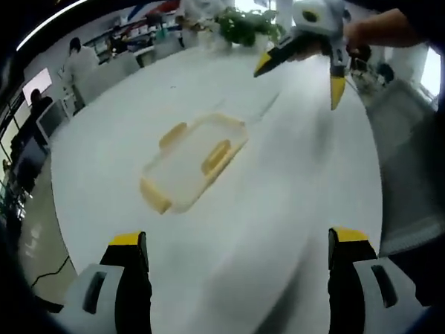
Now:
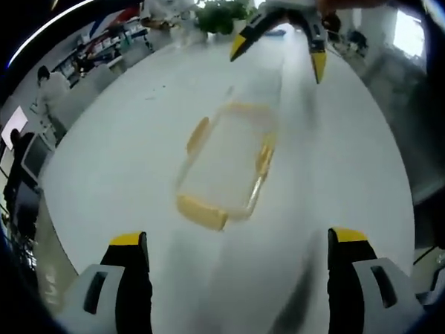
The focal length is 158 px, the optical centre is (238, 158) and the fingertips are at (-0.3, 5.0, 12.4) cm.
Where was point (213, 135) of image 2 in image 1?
[188, 139]
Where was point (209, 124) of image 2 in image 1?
[187, 128]
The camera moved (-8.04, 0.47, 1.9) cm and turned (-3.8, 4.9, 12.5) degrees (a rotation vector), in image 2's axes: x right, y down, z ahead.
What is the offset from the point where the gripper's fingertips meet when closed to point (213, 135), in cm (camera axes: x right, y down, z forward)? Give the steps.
In image 1: (188, 139)
Lens distortion: small
With the camera's turn undone = (188, 139) rotated by (3.8, -4.9, -12.5) degrees = (168, 141)
Disparity in x = 168 - 213 = -45 px
Pixels from centre = 168 - 238 = -70 px
Depth = (focal length * move right - pixels from centre * move ahead) / disparity = (158 * (-8.04) - (-70) * 1.9) / (-45) = (-1270.32 - (-133)) / (-45) = -1137.32 / (-45) = 25.3 cm
Right of the camera = (x - centre x) * depth / focal length = (213 - 238) * 25.3 / 158 = -4.0 cm
Down from the camera = (y - centre y) * depth / focal length = (135 - 158) * 25.3 / 158 = -3.7 cm
From the fingertips = (right, down, depth) - fingertips = (-4.0, -3.7, 25.3) - (-0.3, 5.0, 12.4) = (-3.7, -8.7, 12.9) cm
Between the fingers? no
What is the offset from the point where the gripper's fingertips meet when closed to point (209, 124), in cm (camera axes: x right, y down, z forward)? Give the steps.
In image 1: (187, 128)
Lens distortion: small
With the camera's turn undone = (187, 128) rotated by (3.8, -4.9, -12.5) degrees = (164, 130)
Disparity in x = 164 - 209 = -45 px
Pixels from centre = 164 - 238 = -74 px
Depth = (focal length * move right - pixels from centre * move ahead) / disparity = (158 * (-8.04) - (-74) * 1.9) / (-45) = (-1270.32 - (-140.6)) / (-45) = -1129.72 / (-45) = 25.1 cm
Right of the camera = (x - centre x) * depth / focal length = (209 - 238) * 25.1 / 158 = -4.6 cm
Down from the camera = (y - centre y) * depth / focal length = (124 - 158) * 25.1 / 158 = -5.4 cm
From the fingertips = (right, down, depth) - fingertips = (-4.6, -5.4, 25.1) - (-0.3, 5.0, 12.4) = (-4.3, -10.4, 12.7) cm
Between the fingers? no
